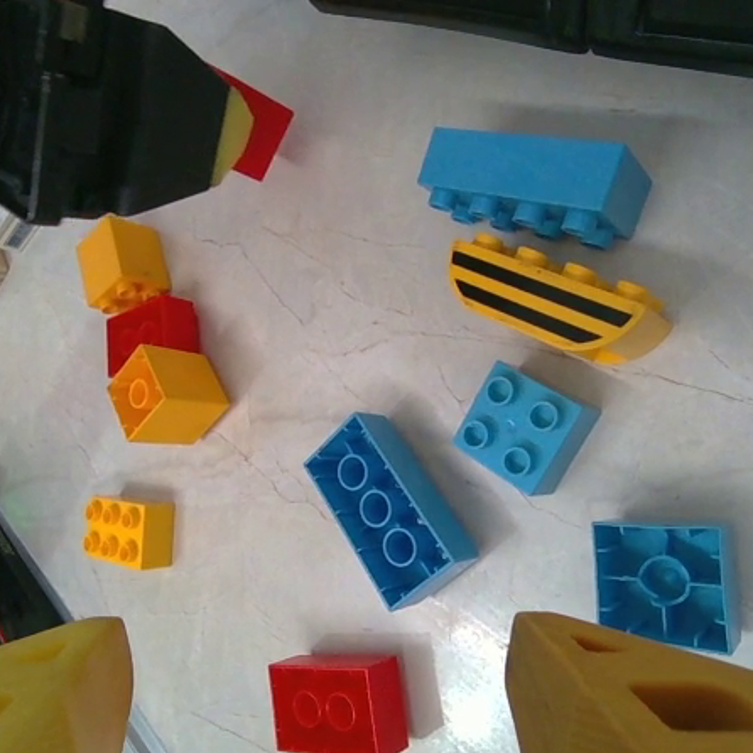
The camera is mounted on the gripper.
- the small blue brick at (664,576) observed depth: 18 centimeters
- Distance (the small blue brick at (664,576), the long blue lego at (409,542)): 8 centimeters
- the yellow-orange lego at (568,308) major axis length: 7 centimeters
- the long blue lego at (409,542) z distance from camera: 23 centimeters
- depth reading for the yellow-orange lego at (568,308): 19 centimeters
